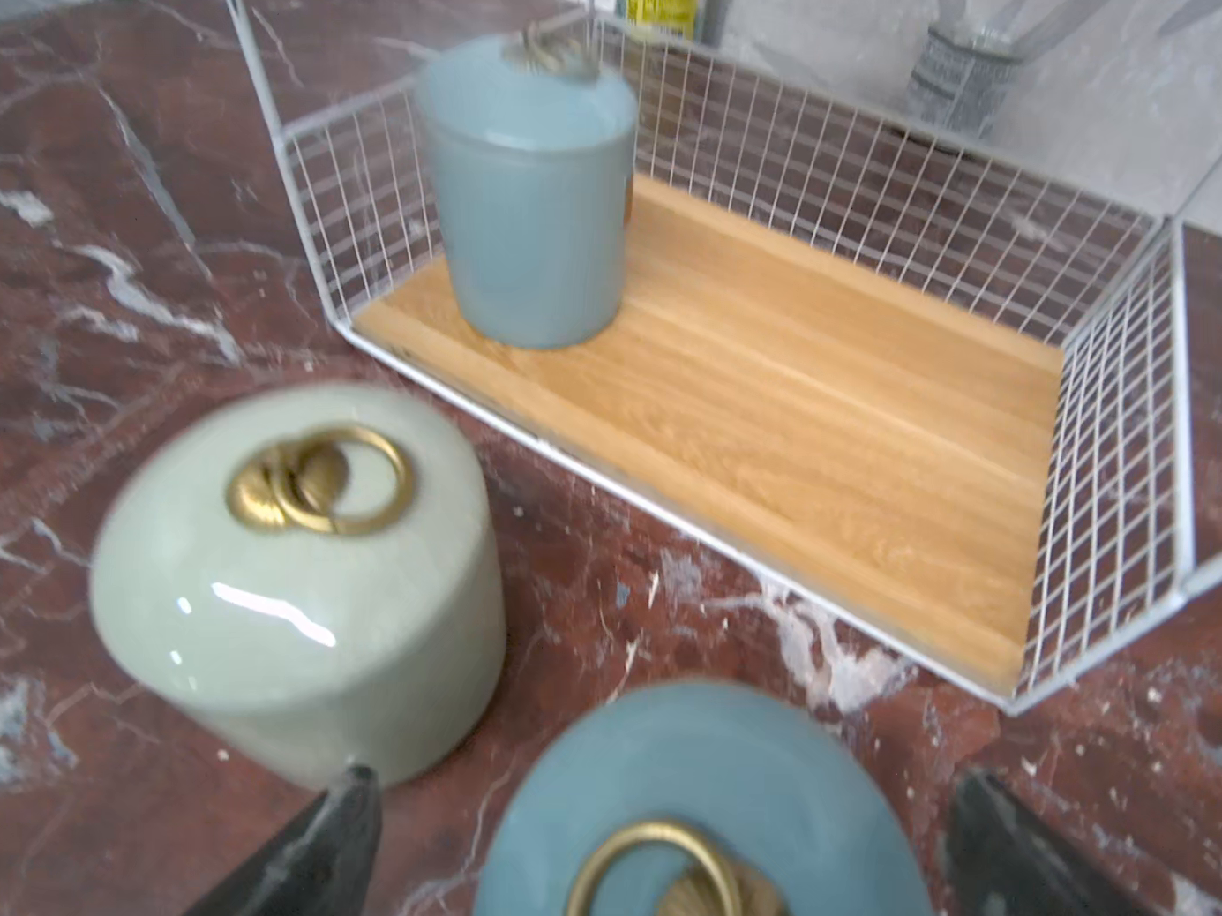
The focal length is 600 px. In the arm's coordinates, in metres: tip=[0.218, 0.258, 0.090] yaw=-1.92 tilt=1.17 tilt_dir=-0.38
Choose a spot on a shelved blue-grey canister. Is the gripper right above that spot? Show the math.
Shelved blue-grey canister: at (530, 116)
Spot straight below the gripper: (664, 794)
Error right in the picture ≈ -0.048 m
Error up in the picture ≈ 0.189 m
Picture right, in the arm's axes = (cos(yaw), sin(yaw)) = (cos(-1.92), sin(-1.92)) = (-0.342, -0.940)
Picture up, in the arm's axes = (-sin(yaw), cos(yaw)) = (0.940, -0.342)
Move = error right * picture right + error up * picture up = -0.048 * (-0.342, -0.940) + 0.189 * (0.940, -0.342) = (0.194, -0.020) m
Target = tip + move = (0.218, 0.258) + (0.194, -0.020) = (0.412, 0.238) m
Distance to move = sqrt(0.194^2 + (-0.020)^2) = 0.195 m
Lined up (within 0.02 m)? 0.195 >= 0.02, so no
